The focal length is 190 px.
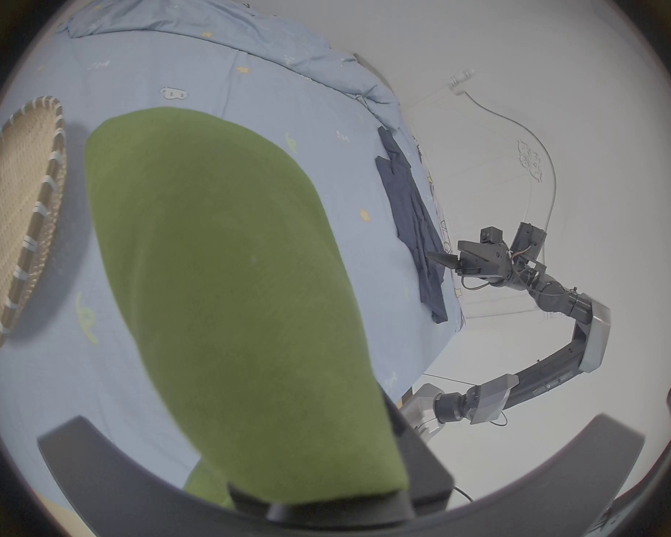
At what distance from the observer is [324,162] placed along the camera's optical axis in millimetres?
381

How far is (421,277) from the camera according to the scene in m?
0.558

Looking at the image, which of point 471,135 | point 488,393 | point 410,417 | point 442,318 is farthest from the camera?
point 471,135

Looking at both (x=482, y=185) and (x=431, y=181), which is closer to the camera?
(x=482, y=185)

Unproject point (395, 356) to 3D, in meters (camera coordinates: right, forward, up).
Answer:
(0.141, 0.406, -0.207)

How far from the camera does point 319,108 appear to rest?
41.9cm

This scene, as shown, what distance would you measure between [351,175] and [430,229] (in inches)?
18.40

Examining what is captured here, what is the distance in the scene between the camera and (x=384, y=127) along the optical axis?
70.5cm

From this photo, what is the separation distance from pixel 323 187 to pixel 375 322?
11.66 inches

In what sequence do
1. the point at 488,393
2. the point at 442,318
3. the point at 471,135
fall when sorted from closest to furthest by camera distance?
1. the point at 488,393
2. the point at 442,318
3. the point at 471,135

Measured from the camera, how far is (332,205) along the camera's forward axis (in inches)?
14.49

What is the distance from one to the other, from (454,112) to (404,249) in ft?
3.226

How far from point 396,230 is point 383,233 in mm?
84

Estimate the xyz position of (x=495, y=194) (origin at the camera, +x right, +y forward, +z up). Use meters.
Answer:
(0.758, 0.690, 0.354)

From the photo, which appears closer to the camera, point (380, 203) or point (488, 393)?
point (488, 393)

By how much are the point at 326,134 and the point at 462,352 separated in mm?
1084

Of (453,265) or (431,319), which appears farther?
(431,319)

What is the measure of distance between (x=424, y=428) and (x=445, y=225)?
2.933 ft

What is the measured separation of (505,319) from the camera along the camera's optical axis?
651 millimetres

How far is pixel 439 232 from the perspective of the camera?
2.754ft

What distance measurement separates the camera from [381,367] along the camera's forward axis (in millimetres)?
365

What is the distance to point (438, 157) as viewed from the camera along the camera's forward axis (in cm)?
89.3

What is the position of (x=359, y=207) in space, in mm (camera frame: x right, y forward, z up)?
(56, 431, 143)
